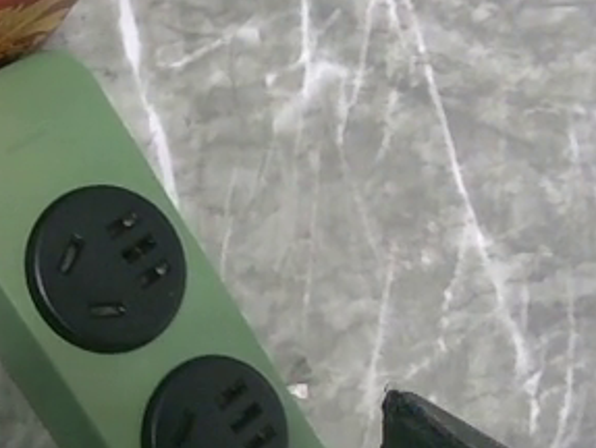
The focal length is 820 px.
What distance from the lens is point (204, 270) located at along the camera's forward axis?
0.611 ft

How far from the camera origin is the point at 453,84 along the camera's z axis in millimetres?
293

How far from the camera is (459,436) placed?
11.8 cm

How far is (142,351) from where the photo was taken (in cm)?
17.2

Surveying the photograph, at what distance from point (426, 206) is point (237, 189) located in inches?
2.81

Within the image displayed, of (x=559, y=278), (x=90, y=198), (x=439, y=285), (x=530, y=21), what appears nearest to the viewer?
(x=90, y=198)

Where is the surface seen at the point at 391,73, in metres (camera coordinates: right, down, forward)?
(0.029, -0.048, 0.276)

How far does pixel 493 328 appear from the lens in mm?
279

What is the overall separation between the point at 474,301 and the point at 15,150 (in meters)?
0.166

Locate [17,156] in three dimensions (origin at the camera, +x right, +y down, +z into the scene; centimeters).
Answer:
(-5.8, -1.4, 16.5)

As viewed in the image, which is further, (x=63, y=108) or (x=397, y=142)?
(x=397, y=142)

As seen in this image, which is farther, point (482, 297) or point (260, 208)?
point (482, 297)

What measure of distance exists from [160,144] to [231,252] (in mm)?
35

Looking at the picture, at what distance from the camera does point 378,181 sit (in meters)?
0.263

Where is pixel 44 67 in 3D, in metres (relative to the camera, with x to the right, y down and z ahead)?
(-0.054, -0.034, 0.172)

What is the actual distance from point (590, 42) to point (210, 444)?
0.245 m

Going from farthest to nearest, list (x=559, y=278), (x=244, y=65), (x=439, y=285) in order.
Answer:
(x=559, y=278), (x=439, y=285), (x=244, y=65)

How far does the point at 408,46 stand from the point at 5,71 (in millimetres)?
154

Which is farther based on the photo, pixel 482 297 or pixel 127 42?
pixel 482 297

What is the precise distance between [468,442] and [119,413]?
0.080 meters

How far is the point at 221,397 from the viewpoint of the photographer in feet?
0.585

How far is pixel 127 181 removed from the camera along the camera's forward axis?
0.587ft

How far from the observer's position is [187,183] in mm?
223
